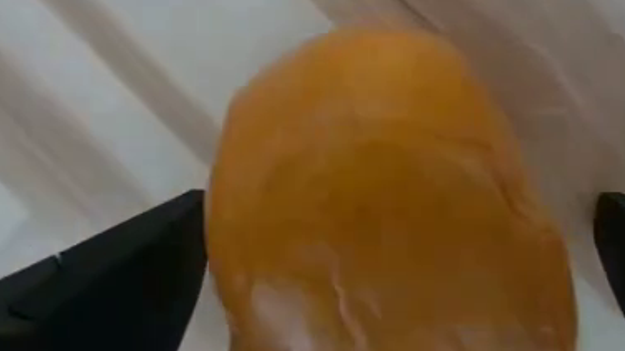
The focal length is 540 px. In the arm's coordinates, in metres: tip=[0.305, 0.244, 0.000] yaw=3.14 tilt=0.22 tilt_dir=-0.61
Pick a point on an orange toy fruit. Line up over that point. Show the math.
Orange toy fruit: pixel (388, 234)
Spot straight below the gripper: (408, 215)
Offset right in the image: about 0.000 m
Offset up in the image: about 0.010 m (measured in the arm's xy plane; from this camera angle, the point appears below the landing spot)
Image right, in the arm's axes = (cos(yaw), sin(yaw)) = (cos(3.14), sin(3.14)) = (-1.000, 0.002)
Image up, in the arm's axes = (-sin(yaw), cos(yaw)) = (-0.002, -1.000)
Move = offset right * image right + offset up * image up = 0.000 * (-1.000, 0.002) + 0.010 * (-0.002, -1.000) = (0.000, -0.010) m
New position = tip + move = (0.305, 0.244) + (0.000, -0.010) = (0.305, 0.234) m
Length of the move = sqrt(0.000^2 + (-0.010)^2) = 0.010 m
Lined up before moving (within 0.02 m)? 0.010 < 0.02, so yes
